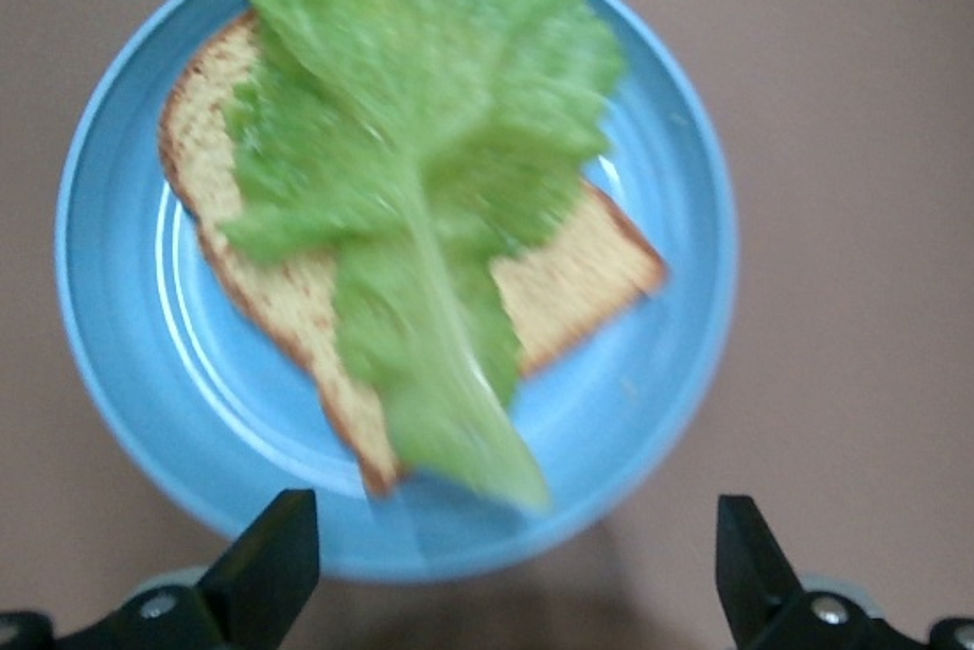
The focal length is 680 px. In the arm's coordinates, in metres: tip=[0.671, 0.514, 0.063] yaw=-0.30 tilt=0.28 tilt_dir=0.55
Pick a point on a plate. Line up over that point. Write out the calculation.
Plate: pixel (125, 365)
Spot straight below the gripper: (521, 506)
Error right in the picture ≈ -0.107 m
Error up in the picture ≈ 0.034 m
Picture right, in the arm's axes = (cos(yaw), sin(yaw)) = (cos(-0.30), sin(-0.30)) = (0.955, -0.296)
Picture up, in the arm's axes = (-sin(yaw), cos(yaw)) = (0.296, 0.955)
Move = error right × picture right + error up × picture up = -0.107 × (0.955, -0.296) + 0.034 × (0.296, 0.955) = (-0.092, 0.064) m
New position = tip + move = (0.671, 0.514) + (-0.092, 0.064) = (0.579, 0.578) m
Length of the move = √((-0.092)² + 0.064²) = 0.112 m
Lined up to begin with (within 0.02 m)? 0.112 ≥ 0.02, so no
